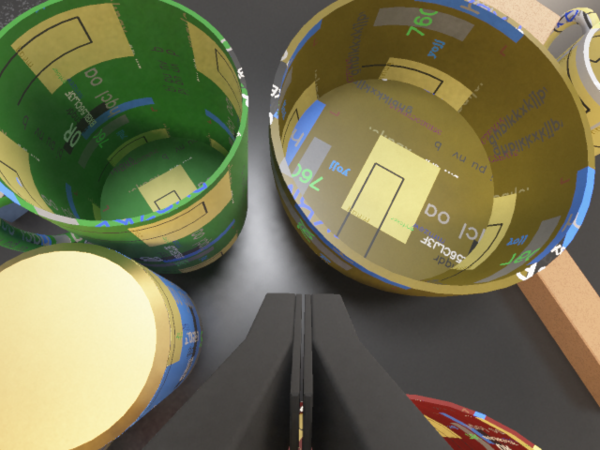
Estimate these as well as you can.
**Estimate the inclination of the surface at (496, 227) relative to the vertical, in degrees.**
16 degrees

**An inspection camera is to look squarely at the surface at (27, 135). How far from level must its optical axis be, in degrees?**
0 degrees

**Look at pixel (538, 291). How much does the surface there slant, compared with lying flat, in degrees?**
90 degrees

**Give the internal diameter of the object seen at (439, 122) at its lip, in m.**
0.180 m

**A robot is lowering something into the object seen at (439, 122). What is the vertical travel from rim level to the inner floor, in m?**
0.073 m

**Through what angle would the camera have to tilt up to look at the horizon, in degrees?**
74 degrees

